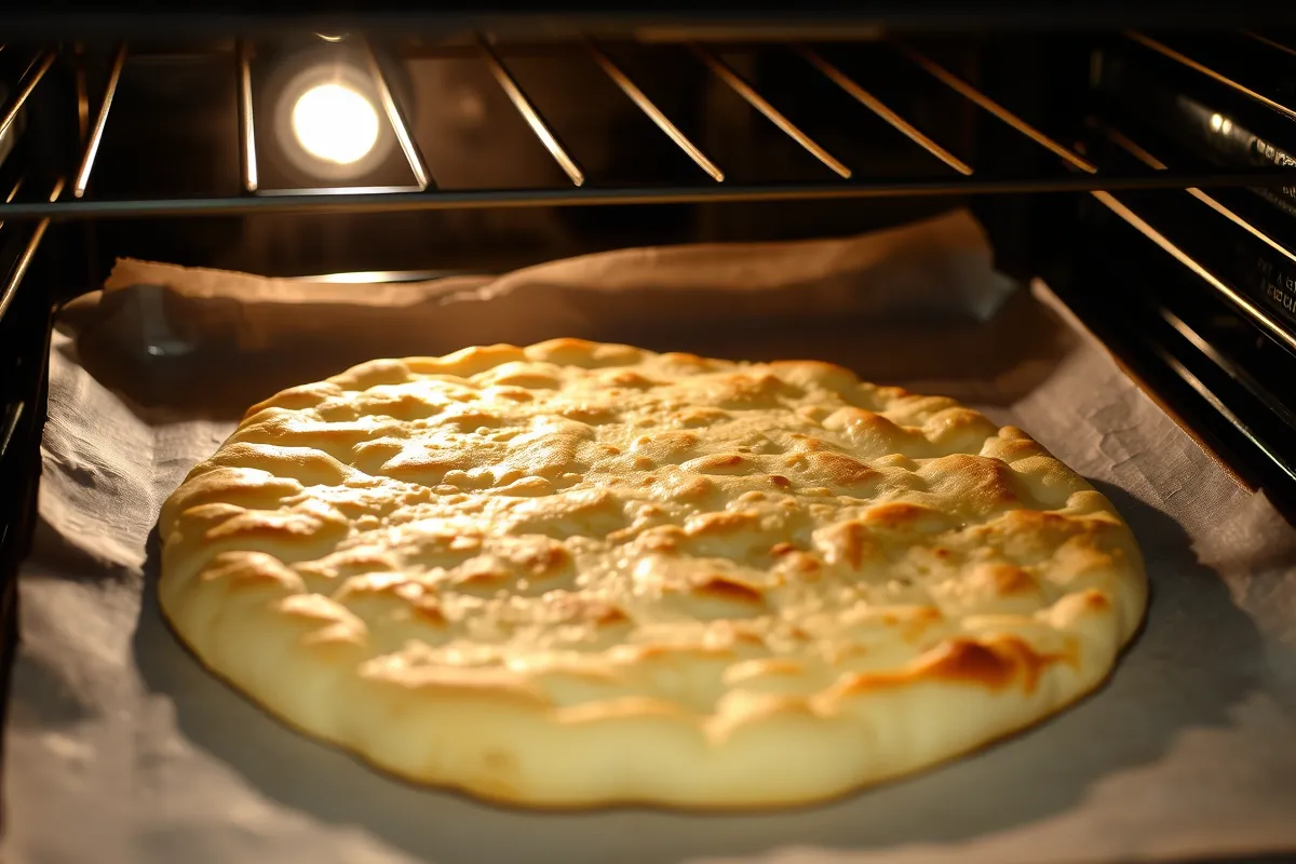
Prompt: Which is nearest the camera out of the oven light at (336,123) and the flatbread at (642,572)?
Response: The nearer one is the flatbread.

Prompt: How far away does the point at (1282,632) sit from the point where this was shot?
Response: It's 69.1 centimetres away.

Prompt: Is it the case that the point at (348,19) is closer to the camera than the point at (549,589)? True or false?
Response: true

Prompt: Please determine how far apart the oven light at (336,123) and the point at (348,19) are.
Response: Looks like 33.3 centimetres.

